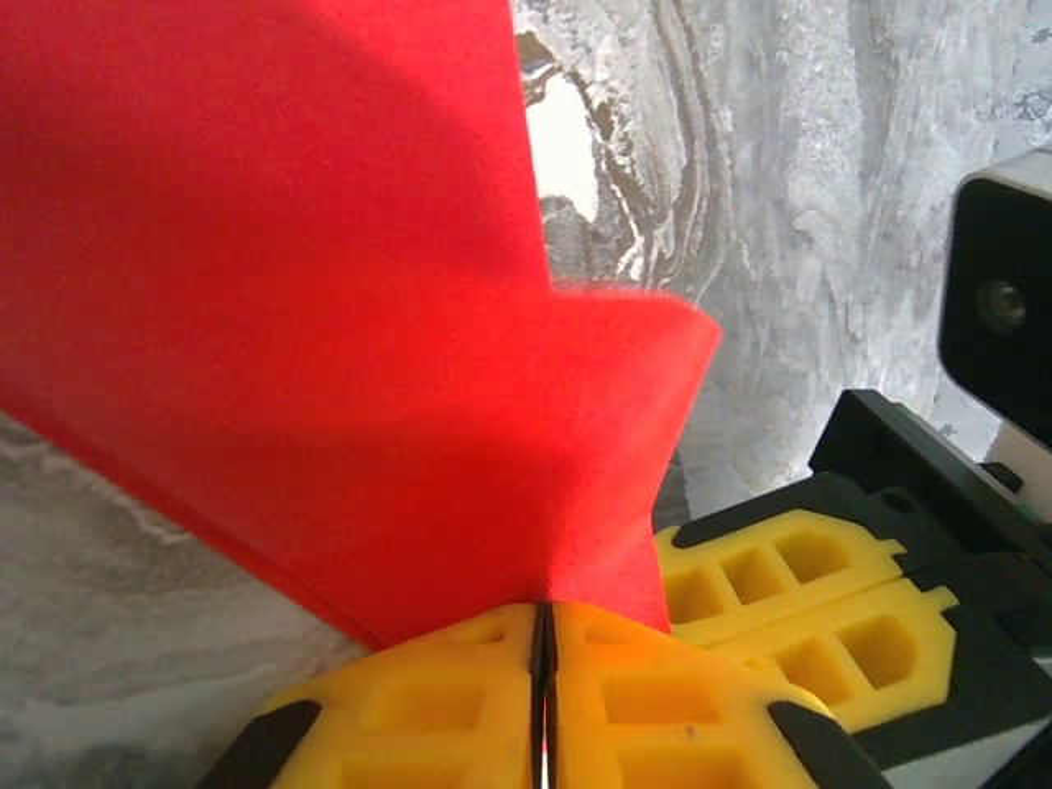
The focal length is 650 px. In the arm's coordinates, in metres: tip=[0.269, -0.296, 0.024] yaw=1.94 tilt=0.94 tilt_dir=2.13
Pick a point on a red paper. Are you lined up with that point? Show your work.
Red paper: at (296, 296)
Spot straight below the gripper: (486, 610)
Gap right in the picture ≈ -0.030 m
Gap up in the picture ≈ 0.052 m
Picture right, in the arm's axes = (cos(yaw), sin(yaw)) = (cos(1.94), sin(1.94)) = (-0.361, 0.933)
Picture up, in the arm's axes = (-sin(yaw), cos(yaw)) = (-0.933, -0.361)
Move = gap right × picture right + gap up × picture up = -0.030 × (-0.361, 0.933) + 0.052 × (-0.933, -0.361) = (-0.038, -0.047) m
Target = tip + move = (0.269, -0.296) + (-0.038, -0.047) = (0.231, -0.343) m
Distance to move = √((-0.038)² + (-0.047)²) = 0.060 m
Lined up (within 0.02 m)? 0.060 ≥ 0.02, so no
